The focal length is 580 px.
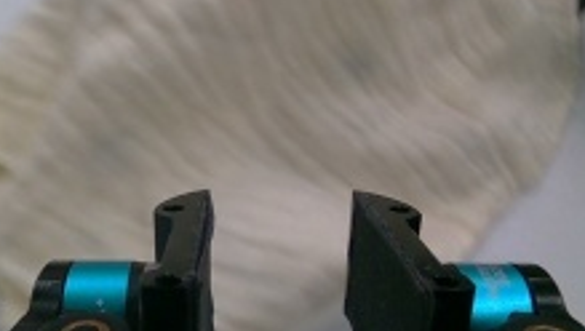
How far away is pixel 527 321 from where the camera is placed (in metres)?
0.077

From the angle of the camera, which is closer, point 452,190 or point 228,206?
point 228,206

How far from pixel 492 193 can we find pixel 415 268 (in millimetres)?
148

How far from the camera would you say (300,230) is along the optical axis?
184mm

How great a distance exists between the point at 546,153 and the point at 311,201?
0.103 meters

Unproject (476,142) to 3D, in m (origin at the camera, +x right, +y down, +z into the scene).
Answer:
(0.067, -0.008, 0.226)

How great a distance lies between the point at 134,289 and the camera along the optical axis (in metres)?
0.078

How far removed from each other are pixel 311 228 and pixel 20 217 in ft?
0.290

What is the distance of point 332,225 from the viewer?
0.620 feet

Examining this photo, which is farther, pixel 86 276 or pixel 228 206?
pixel 228 206

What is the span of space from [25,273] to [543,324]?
5.21 inches

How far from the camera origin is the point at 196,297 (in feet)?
0.244

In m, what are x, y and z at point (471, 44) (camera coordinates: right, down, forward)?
(0.071, -0.049, 0.249)

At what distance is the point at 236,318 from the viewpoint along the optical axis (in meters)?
0.162

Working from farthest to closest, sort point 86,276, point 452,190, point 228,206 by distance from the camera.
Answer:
1. point 452,190
2. point 228,206
3. point 86,276

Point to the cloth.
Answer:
(287, 54)

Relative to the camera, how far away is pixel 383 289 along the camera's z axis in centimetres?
9.0

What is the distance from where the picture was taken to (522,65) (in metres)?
0.258
